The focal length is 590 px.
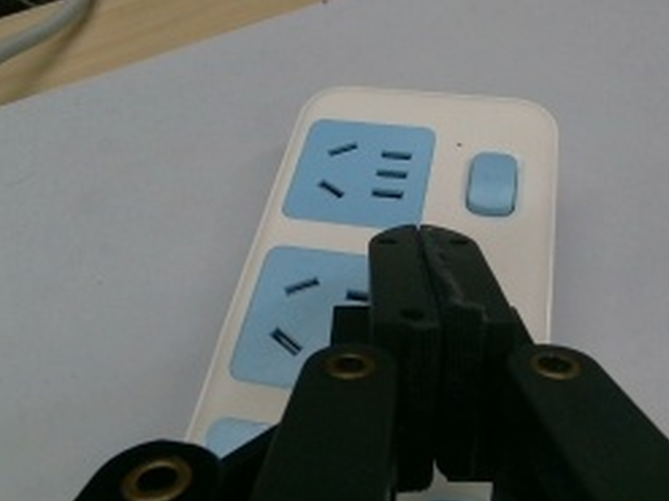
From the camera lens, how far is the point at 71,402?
6.22 inches

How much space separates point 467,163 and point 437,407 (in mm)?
82

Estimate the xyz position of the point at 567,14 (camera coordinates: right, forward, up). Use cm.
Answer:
(8.7, 21.6, 8.8)

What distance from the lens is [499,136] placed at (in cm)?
15.0

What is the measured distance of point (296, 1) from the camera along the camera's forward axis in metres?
0.268

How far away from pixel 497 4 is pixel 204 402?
0.608 ft

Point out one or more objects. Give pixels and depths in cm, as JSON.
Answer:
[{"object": "switch", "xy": [494, 182], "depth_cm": 13.9}, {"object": "power strip", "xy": [342, 234], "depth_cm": 13.9}]

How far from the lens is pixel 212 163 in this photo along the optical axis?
0.199m

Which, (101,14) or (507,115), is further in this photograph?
(101,14)

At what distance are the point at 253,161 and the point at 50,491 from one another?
110mm

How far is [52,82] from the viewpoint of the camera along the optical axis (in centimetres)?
26.5

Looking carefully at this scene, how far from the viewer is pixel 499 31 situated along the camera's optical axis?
8.47 inches

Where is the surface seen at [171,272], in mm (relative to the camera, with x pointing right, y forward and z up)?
(-47, 177, -7)

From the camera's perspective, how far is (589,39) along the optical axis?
207 mm

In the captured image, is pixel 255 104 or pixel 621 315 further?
pixel 255 104

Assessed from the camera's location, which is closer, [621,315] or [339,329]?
[339,329]

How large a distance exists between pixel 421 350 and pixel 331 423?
0.063ft

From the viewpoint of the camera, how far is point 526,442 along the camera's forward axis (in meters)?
0.068
